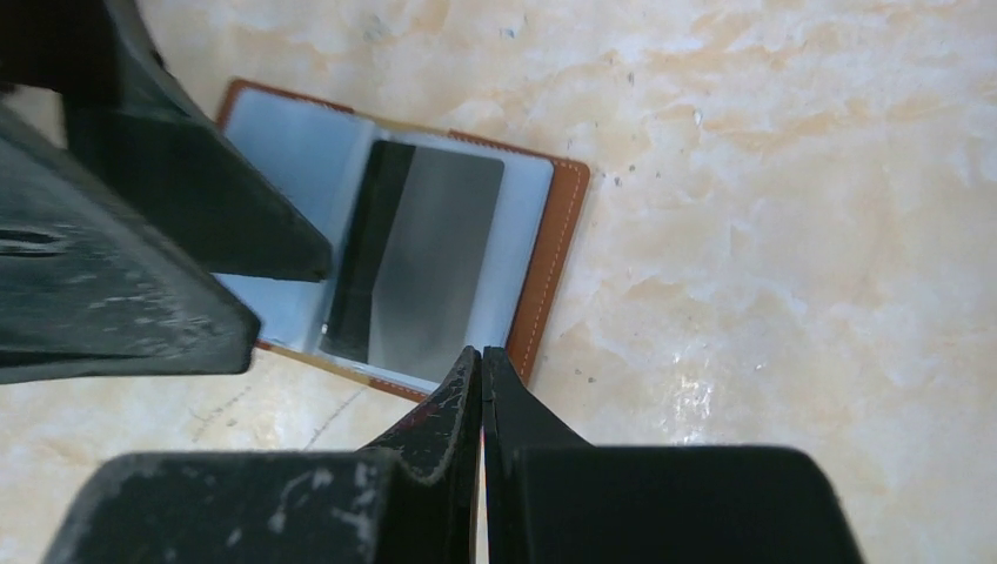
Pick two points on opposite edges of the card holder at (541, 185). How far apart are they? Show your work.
Actual span ≈ 10.3 cm
Edges: (346, 375), (409, 126)
Apparent span = √((409 − 346)² + (375 − 126)²) = 257 px
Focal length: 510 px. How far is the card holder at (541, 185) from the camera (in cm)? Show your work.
Distance = focal length × actual span ÷ apparent span = 510 × 10.3 ÷ 257 = 20.4 cm
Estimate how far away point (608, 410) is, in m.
0.186
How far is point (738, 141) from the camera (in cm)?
19.2
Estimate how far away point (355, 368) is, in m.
0.193
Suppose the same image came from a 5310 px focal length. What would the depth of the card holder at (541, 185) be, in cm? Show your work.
Distance = focal length × actual span ÷ apparent span = 5310 × 10.3 ÷ 257 = 212.8 cm
